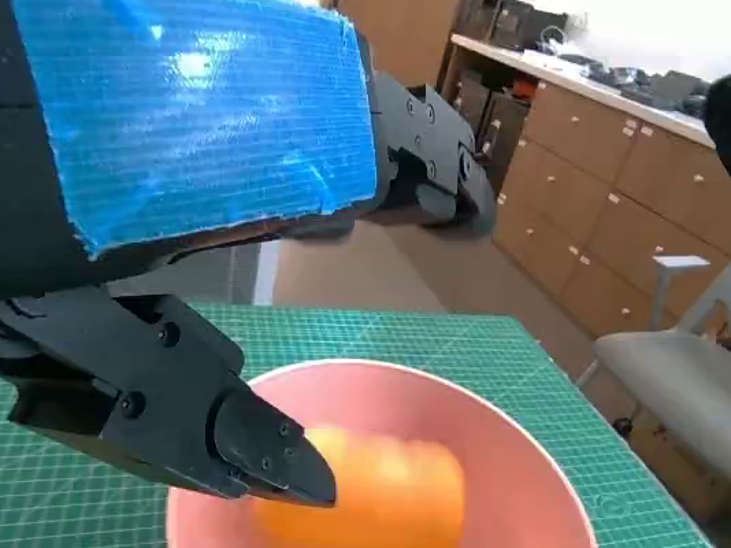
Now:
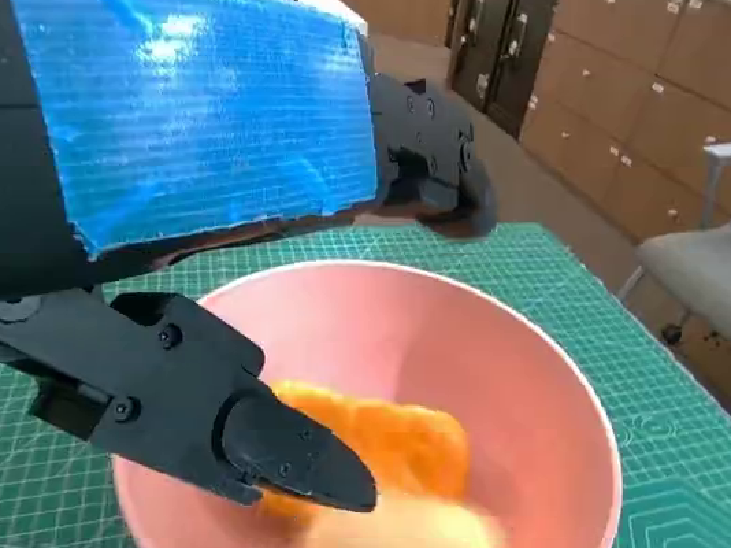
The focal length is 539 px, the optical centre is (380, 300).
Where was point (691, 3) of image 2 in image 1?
[643, 130]
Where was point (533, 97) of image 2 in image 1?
[502, 195]
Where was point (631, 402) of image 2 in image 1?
[592, 483]
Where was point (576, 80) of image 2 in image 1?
[542, 184]
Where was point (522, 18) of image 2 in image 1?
[495, 123]
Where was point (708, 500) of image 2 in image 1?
out of view
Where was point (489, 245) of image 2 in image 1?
[469, 335]
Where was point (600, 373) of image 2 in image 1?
[566, 456]
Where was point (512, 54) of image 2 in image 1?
[485, 153]
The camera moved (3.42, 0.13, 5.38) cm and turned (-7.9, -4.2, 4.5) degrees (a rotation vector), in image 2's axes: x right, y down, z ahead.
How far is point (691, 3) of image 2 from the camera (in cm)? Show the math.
Match in image 1: (643, 130)
Lens distortion: small
With the camera's turn undone = (643, 130) rotated by (7.9, 4.2, -4.5) degrees = (693, 11)
Disparity in y = 11 - 3 = 8 px, too small to triangulate
Depth ~ 170.0 cm
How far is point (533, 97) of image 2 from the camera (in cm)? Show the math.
Match in image 1: (502, 195)
Lens distortion: small
With the camera's turn undone = (502, 195) rotated by (7.9, 4.2, -4.5) degrees = (538, 101)
Disparity in x = 538 - 533 = 5 px, too small to triangulate
Depth ~ 251.8 cm
